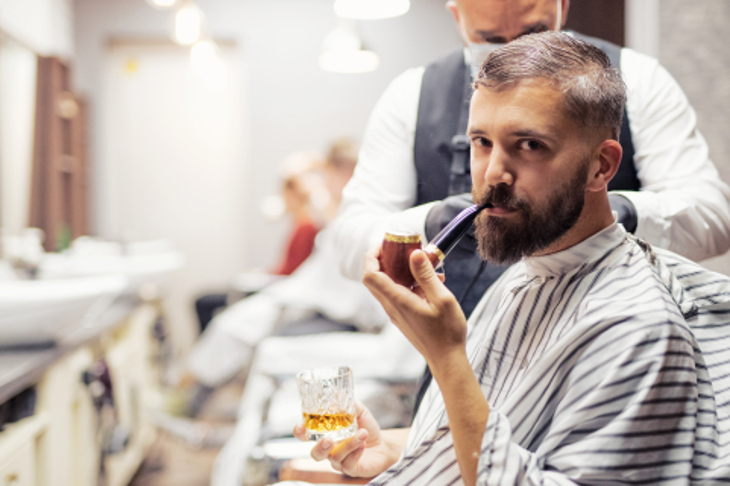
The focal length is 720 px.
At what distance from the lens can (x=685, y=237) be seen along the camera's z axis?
1.24 meters

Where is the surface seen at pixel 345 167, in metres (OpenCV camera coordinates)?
(-0.10, -0.38, 3.68)

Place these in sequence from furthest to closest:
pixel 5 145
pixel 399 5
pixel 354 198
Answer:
pixel 5 145 → pixel 399 5 → pixel 354 198

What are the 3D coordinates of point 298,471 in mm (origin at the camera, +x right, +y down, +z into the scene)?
(-153, 523, 1650)

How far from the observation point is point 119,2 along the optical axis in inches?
214

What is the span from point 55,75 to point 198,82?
1.64 meters

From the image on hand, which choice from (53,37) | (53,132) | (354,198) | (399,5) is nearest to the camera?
(354,198)

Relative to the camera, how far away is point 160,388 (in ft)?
13.6

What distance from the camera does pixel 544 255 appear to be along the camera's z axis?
1006 mm

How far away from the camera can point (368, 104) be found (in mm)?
5639

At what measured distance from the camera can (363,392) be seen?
246cm

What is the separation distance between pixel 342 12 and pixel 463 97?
1.73 meters

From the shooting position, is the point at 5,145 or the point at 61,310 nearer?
the point at 61,310

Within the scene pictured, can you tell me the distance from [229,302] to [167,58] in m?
2.10

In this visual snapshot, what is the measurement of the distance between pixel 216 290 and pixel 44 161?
177 centimetres

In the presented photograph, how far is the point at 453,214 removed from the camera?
118 centimetres

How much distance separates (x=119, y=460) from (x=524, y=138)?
2.66 m

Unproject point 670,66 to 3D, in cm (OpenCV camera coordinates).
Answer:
(107, -62, 252)

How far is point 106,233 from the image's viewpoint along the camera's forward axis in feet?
18.4

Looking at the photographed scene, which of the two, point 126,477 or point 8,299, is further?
point 126,477

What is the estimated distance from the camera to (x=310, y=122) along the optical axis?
18.5 feet

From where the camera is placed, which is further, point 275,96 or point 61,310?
point 275,96

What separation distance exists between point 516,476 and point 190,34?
354cm
